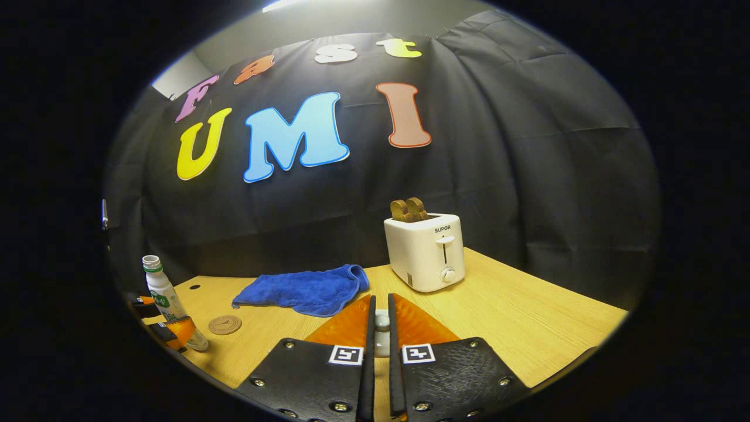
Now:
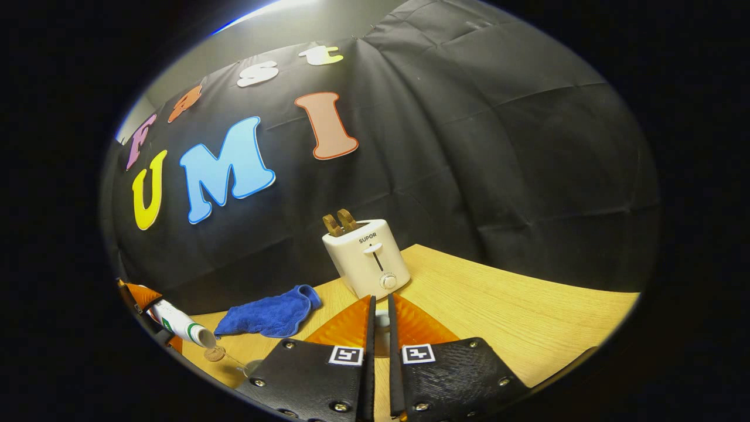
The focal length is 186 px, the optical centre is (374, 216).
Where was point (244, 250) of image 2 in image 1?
[296, 220]
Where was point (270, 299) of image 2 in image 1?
[311, 274]
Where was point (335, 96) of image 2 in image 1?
[415, 89]
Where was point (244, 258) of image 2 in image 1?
[294, 228]
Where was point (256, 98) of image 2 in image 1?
[335, 76]
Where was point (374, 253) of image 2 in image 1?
[444, 245]
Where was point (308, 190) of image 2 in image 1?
[378, 173]
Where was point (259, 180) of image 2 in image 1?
[332, 153]
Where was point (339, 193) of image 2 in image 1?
[405, 182]
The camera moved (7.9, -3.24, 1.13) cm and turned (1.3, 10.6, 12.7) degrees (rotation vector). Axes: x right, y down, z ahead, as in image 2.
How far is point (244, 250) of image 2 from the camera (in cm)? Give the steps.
Match in image 1: (296, 220)
Lens distortion: too large to triangulate
Depth by eye ~ 44.8 cm
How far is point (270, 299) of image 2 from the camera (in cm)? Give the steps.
Match in image 1: (311, 274)
Lens distortion: too large to triangulate
Depth by eye ~ 40.6 cm
